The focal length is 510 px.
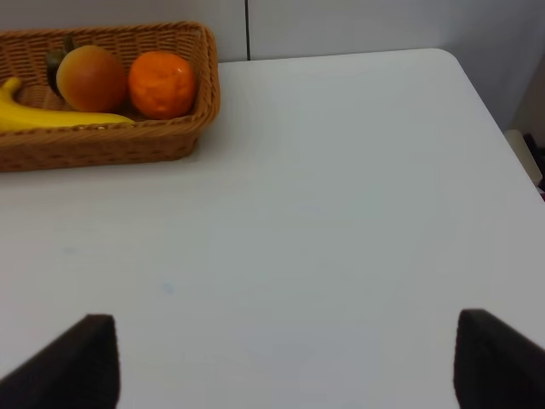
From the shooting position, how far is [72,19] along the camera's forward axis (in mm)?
592

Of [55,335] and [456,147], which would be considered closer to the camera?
[55,335]

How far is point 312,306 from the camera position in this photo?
399mm

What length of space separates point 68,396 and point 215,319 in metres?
0.302

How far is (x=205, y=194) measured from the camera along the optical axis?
0.483 metres

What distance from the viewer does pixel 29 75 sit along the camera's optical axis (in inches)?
23.32

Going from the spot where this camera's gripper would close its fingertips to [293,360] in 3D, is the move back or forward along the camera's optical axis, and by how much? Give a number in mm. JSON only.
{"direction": "forward", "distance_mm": 249}

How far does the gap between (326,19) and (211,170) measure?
25.1 cm

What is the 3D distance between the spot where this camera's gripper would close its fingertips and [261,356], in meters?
0.263

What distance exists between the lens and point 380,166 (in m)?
0.508

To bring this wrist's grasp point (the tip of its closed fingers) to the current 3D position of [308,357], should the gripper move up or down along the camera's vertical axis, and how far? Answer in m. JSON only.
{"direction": "down", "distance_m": 0.077}

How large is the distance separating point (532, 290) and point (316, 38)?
1.264 feet

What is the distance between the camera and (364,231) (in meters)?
0.451

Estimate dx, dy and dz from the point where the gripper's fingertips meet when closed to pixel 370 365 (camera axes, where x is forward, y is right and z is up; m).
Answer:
(0.247, 0.066, -0.081)

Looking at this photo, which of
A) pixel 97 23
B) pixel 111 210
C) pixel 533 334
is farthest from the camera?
pixel 97 23

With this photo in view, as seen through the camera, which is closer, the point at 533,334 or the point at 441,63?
the point at 533,334

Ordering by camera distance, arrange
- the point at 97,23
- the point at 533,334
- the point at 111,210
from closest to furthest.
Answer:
1. the point at 533,334
2. the point at 111,210
3. the point at 97,23

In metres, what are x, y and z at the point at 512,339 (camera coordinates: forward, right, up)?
(0.100, 0.047, -0.025)

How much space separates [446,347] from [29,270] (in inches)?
13.13

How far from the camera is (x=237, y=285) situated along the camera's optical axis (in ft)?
1.354

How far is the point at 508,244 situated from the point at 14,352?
0.401 metres

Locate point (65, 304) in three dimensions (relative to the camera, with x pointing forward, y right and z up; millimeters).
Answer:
(403, -160, -75)

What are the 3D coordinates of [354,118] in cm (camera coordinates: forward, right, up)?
(56.2, 9.2, 9.8)

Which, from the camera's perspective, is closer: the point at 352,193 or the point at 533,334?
the point at 533,334

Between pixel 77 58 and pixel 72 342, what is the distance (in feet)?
1.500

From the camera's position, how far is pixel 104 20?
1.955 feet

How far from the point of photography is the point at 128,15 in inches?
23.40
